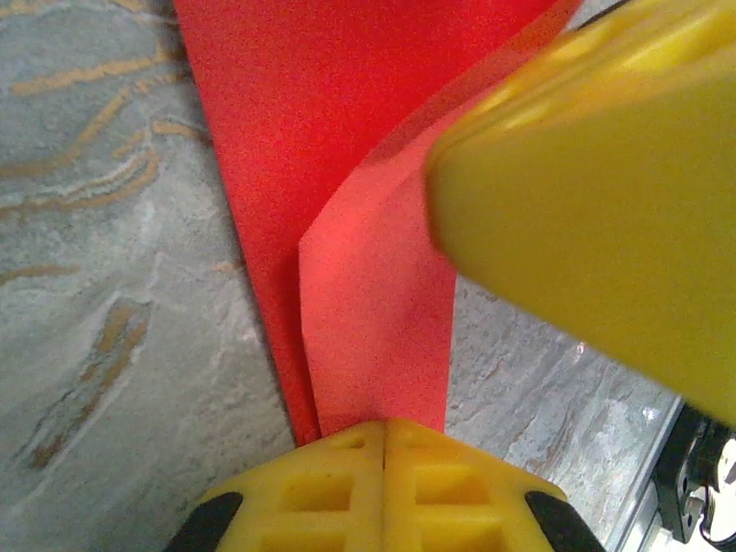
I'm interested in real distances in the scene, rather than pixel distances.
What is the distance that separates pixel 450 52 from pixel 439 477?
78 millimetres

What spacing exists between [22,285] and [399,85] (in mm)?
66

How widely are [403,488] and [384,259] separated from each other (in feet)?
0.130

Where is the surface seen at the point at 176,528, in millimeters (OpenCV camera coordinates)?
(-31, 39, 70)

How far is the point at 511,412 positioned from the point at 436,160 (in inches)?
3.82

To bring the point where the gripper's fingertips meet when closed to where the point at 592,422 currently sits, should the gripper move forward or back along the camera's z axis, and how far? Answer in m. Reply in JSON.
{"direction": "forward", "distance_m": 0.074}

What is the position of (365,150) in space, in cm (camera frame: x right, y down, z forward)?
(-0.2, -2.2, 7.9)

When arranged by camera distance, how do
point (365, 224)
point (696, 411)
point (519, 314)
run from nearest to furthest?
point (365, 224), point (519, 314), point (696, 411)

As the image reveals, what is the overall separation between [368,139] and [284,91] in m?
0.017

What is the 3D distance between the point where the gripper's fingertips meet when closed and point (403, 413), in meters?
0.008

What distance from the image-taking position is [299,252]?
0.074 m

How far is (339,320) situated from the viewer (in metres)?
0.081

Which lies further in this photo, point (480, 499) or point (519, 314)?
point (519, 314)

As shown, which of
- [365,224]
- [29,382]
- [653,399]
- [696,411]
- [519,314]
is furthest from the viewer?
[696,411]

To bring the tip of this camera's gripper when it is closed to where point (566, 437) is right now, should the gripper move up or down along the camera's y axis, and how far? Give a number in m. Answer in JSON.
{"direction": "down", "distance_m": 0.020}

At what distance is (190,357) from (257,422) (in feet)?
0.057

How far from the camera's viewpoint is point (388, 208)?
0.084 m

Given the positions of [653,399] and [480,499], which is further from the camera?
[653,399]

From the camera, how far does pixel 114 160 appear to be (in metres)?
0.058

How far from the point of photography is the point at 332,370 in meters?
0.082

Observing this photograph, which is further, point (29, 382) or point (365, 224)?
point (365, 224)

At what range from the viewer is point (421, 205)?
89mm

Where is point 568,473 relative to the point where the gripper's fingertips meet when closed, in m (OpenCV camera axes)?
(0.068, 0.035, 0.066)

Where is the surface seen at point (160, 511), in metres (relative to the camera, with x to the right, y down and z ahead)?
(-0.032, 0.036, 0.068)

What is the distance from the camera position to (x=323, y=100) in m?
0.073

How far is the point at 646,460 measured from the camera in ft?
0.705

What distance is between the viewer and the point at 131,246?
6.0cm
